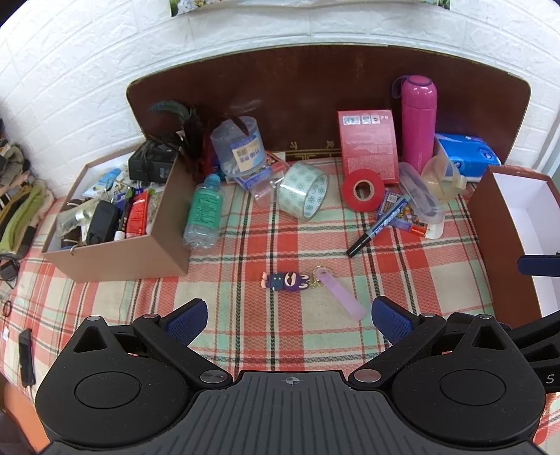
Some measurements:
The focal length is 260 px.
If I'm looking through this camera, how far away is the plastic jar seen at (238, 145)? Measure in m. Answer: roughly 0.415 meters
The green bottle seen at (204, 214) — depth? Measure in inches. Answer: roughly 15.6 inches
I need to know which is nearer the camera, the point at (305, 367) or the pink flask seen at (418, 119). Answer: the point at (305, 367)
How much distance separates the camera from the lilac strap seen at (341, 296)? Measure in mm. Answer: roughly 355 millimeters
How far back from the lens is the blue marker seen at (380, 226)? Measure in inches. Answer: roughly 15.3 inches
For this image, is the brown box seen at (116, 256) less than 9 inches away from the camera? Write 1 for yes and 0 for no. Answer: 0
